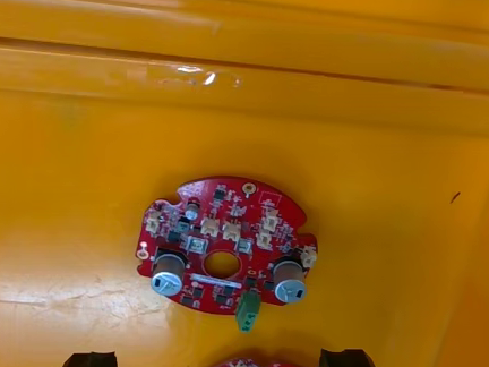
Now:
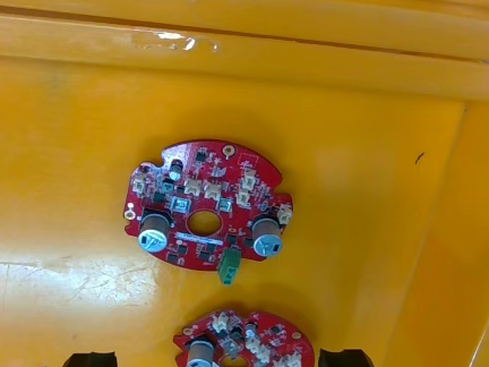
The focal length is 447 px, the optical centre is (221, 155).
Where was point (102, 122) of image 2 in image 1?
[115, 157]
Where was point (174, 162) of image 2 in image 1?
[191, 200]
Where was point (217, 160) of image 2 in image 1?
[237, 198]
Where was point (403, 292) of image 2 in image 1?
[437, 342]
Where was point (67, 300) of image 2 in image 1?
[75, 343]
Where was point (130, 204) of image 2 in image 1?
[143, 243]
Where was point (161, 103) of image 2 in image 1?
[177, 137]
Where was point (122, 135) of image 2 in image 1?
[136, 170]
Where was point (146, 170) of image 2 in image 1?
[161, 208]
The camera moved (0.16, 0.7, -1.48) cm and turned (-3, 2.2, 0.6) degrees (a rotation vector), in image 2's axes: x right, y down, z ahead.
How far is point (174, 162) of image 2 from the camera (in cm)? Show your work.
Match in image 1: (191, 200)
Lens distortion: small
With the camera's turn undone = (191, 200) rotated by (3, -2.2, -0.6) degrees = (174, 177)
Shift in y = 177 - 162 = 15 px
Pixels from centre = 177 - 155 = 22 px
Depth = (focal length · move down - pixels from centre · move ahead) / shift = (447 · 0.7 - 22 · (-1.48)) / 15 = (312.9 - (-32.56)) / 15 = 345.46 / 15 = 23.0 cm
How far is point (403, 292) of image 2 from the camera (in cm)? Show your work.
Match in image 1: (437, 342)
Lens distortion: small
With the camera's turn undone = (437, 342) rotated by (3, -2.2, -0.6) degrees = (414, 310)
Shift in y = 310 - 292 = 18 px
Pixels from centre = 310 - 155 = 155 px
Depth = (focal length · move down - pixels from centre · move ahead) / shift = (447 · 0.7 - 155 · (-1.48)) / 18 = (312.9 - (-229.4)) / 18 = 542.3 / 18 = 30.1 cm
